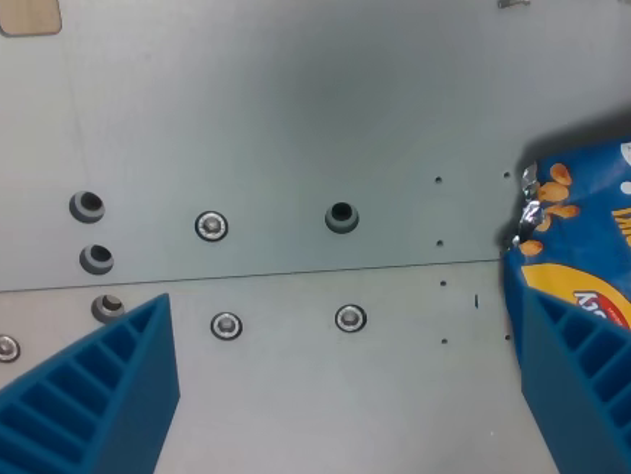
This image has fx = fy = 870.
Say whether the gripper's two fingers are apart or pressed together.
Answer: Apart
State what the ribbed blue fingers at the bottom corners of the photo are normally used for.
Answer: They are normally used for gripping and picking up objects.
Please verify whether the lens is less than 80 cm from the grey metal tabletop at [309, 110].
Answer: yep
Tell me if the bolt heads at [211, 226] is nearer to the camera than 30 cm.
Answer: nope
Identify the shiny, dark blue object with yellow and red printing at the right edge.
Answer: It is a snack packet, with pictures of nuts or similar snack pieces on it.
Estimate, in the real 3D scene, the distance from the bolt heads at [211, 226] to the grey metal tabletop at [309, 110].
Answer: approximately 8.3 cm
